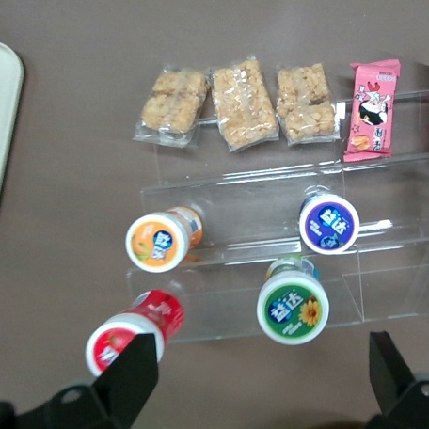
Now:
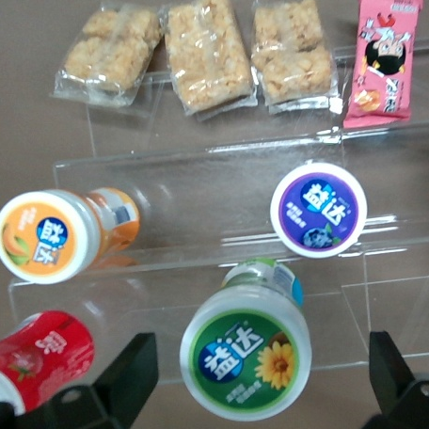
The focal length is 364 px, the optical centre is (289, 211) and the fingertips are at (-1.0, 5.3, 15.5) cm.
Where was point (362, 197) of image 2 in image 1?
[356, 216]
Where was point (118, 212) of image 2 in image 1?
[191, 224]
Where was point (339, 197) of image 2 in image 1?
[342, 217]
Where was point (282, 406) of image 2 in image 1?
[312, 336]
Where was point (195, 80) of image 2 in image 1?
[236, 126]
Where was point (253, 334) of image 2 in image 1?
[298, 296]
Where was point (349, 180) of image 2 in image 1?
[348, 206]
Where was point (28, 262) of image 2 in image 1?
[147, 258]
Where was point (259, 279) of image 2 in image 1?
[295, 268]
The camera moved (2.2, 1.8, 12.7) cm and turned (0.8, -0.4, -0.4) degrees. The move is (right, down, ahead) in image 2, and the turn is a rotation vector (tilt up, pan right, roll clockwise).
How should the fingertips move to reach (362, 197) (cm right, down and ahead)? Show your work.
In image 1: (356, 216)
Lens distortion: small
Corrected for the turn = (356, 216) rotated by (-0.8, 0.4, 0.4) degrees = (359, 222)
Parallax in y = 222 − 197 = 25 px
Pixels from centre = 222 − 211 = 11 px
Depth = (focal length × move down − pixels from centre × move ahead) / parallax = (364 × 1.8 − 11 × 12.7) / 25 = (655.2 − 139.7) / 25 = 515.5 / 25 = 20.6 cm
Right of the camera = (x − centre x) × depth / focal length = (362 − 289) × 20.6 / 364 = 4.1 cm
Down from the camera = (y − centre y) × depth / focal length = (197 − 211) × 20.6 / 364 = -0.8 cm
From the fingertips = (right, down, depth) − fingertips = (4.1, -0.8, 20.6) − (-1.0, 5.3, 15.5) = (5.1, -6.1, 5.1) cm
Is that point where the fingertips would close? no
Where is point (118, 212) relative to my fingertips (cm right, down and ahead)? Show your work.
In image 1: (191, 224)
Lens distortion: small
Corrected for the turn = (191, 224) rotated by (-0.8, 0.4, 0.4) degrees = (194, 228)
Parallax in x = 194 − 118 = 76 px
Pixels from centre = 194 − 289 = -95 px
Depth = (focal length × move right − pixels from centre × move ahead) / parallax = (364 × 2.2 − (-95) × 12.7) / 76 = (800.8 − (-1206.5)) / 76 = 2007.3 / 76 = 26.4 cm
Right of the camera = (x − centre x) × depth / focal length = (118 − 289) × 26.4 / 364 = -12.4 cm
Down from the camera = (y − centre y) × depth / focal length = (212 − 211) × 26.4 / 364 = 0.1 cm
From the fingertips = (right, down, depth) − fingertips = (-12.4, 0.1, 26.4) − (-1.0, 5.3, 15.5) = (-11.4, -5.2, 10.9) cm
Is that point where the fingertips would close? no
